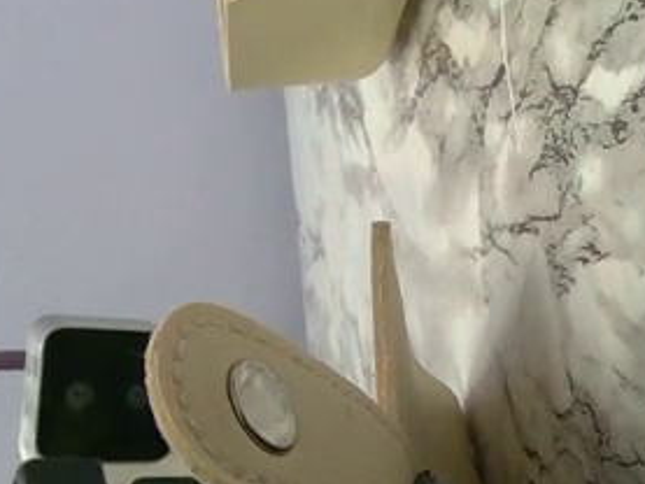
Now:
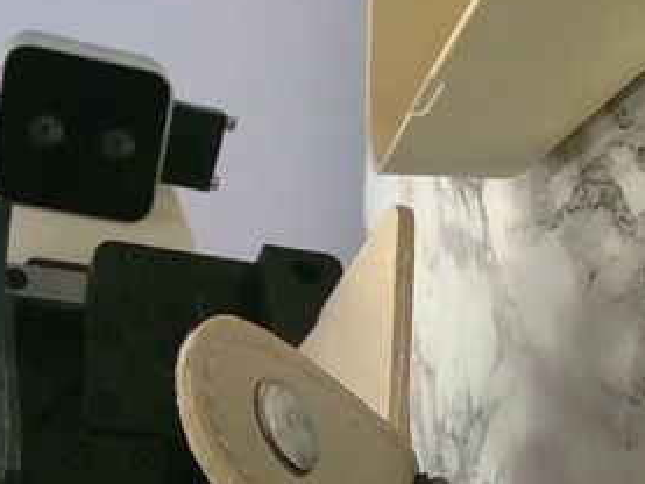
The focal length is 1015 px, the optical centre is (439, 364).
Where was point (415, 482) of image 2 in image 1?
on the gripper
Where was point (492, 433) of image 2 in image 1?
hidden
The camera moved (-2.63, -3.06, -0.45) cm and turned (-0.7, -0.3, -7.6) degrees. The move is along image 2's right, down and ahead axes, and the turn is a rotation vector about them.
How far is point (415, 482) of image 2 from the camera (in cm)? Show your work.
Same point in image 1: it moves with the camera, so can't triangulate
Depth by eye ≈ 13.4 cm
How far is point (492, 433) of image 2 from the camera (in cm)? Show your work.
Same point in image 1: hidden, so can't triangulate
Depth by eye ≈ 32.2 cm
